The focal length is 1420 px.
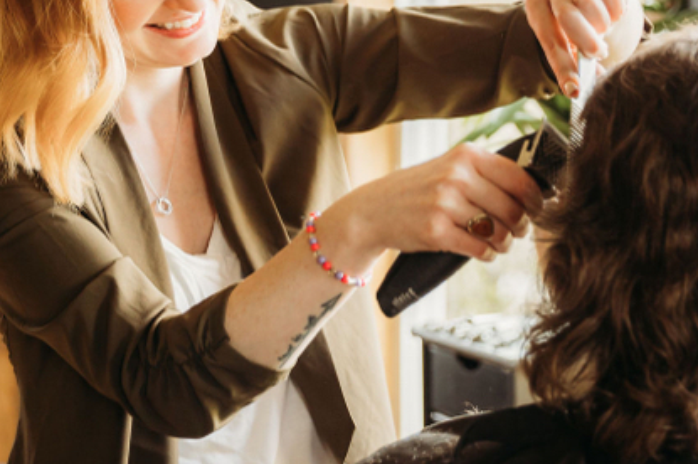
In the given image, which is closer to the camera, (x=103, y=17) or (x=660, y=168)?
(x=660, y=168)

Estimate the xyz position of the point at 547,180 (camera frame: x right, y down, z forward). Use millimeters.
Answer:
(167, -43, 1188)

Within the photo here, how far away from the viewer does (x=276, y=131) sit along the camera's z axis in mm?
1628

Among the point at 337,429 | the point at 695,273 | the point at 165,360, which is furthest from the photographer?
the point at 337,429

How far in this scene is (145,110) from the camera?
1.62 m

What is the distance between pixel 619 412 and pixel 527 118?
1176 millimetres

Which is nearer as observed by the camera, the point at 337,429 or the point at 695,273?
the point at 695,273

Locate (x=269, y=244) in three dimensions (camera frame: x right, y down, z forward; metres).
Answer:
(-0.09, 0.01, 1.58)

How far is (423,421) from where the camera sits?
3317 millimetres

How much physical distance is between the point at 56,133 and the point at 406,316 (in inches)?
84.4

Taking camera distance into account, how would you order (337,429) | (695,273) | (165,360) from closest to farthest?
(695,273)
(165,360)
(337,429)

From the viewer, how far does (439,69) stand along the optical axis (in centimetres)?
167

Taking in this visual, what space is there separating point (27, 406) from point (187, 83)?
0.40 meters

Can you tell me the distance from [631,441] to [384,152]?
8.03ft

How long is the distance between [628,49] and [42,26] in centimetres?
61

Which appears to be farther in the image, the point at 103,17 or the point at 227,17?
the point at 227,17

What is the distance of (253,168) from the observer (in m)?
1.60

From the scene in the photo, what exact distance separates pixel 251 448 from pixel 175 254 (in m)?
0.22

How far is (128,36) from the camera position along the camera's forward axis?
1482 millimetres

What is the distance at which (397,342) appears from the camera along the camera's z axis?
3544mm

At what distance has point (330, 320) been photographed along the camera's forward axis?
1.53m

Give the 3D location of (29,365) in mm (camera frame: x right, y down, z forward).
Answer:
(-329, 137, 1500)

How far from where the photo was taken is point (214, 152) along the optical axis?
1579mm
